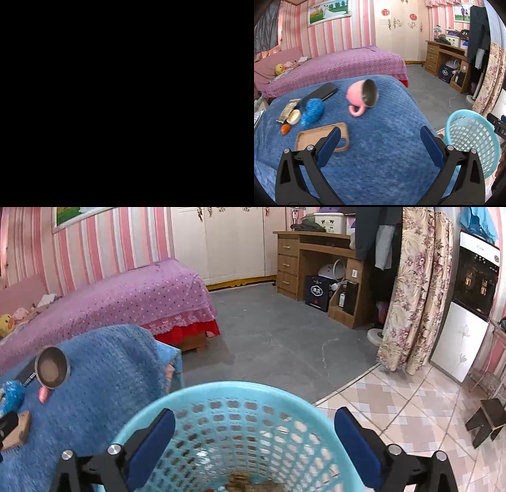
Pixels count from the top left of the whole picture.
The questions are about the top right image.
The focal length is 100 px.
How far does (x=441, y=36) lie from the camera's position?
5.079 feet

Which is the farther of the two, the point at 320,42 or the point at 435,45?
the point at 320,42

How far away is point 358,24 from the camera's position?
2089mm

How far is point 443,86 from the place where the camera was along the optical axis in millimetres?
1449

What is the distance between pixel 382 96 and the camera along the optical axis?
1.006 ft

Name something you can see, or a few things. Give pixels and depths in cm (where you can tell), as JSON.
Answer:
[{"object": "blue blanket", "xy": [380, 141], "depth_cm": 18.7}, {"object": "basket", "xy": [474, 136]}]

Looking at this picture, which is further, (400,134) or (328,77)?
(328,77)

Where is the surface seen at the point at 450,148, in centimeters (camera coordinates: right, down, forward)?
(6.0, 4.1, 5.9)

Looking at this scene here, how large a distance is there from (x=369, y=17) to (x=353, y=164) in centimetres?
312.2

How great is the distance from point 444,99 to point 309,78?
5.502ft

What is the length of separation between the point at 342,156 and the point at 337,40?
294.9 cm

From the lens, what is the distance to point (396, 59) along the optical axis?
3.132ft

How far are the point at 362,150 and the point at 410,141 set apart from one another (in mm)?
100

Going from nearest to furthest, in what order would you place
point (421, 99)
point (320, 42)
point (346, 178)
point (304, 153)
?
point (304, 153) → point (346, 178) → point (421, 99) → point (320, 42)

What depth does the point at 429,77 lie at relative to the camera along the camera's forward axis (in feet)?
5.769

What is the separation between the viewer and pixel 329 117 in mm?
249

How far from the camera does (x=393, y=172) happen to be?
5.25 inches

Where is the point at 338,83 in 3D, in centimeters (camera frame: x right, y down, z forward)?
(-17.6, -7.4, 39.1)
